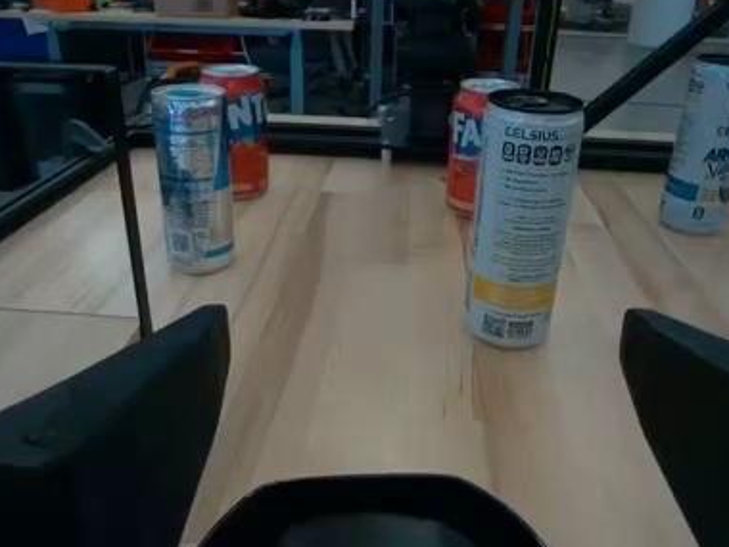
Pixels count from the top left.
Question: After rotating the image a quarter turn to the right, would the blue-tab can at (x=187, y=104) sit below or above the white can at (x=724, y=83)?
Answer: Above.

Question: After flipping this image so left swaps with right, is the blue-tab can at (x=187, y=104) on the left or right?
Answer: Right.

